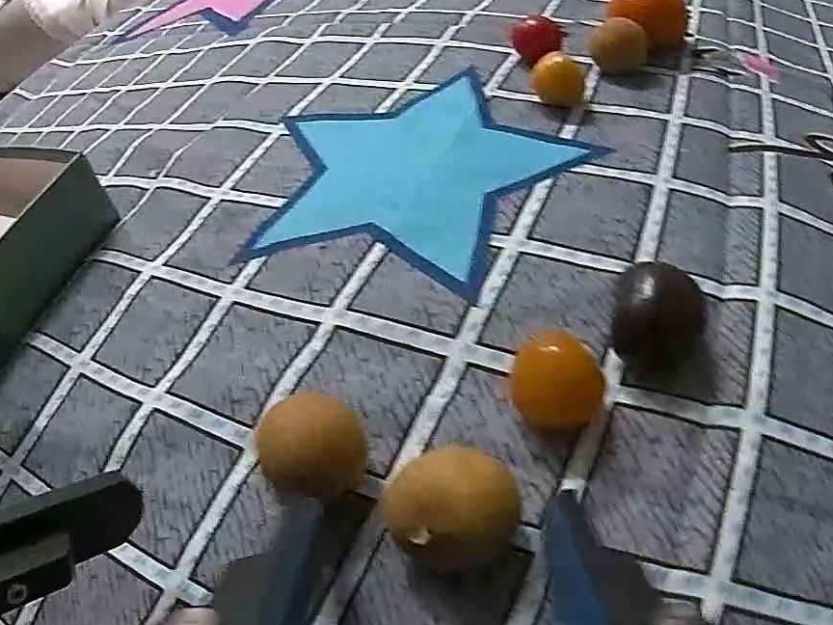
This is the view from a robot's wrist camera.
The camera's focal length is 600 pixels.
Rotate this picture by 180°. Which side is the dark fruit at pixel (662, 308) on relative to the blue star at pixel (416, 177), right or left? left
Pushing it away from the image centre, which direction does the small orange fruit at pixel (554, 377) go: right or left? right
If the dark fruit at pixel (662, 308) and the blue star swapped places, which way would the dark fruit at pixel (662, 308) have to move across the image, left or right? left
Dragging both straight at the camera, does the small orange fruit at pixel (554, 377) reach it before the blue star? yes
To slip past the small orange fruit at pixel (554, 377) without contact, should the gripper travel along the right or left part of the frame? left
